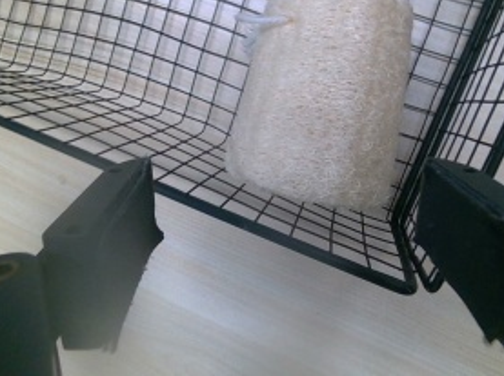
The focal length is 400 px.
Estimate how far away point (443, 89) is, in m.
0.183
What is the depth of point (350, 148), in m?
0.134
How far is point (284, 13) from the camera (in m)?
0.146
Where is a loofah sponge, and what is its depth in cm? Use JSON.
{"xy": [317, 95], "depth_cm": 13.6}
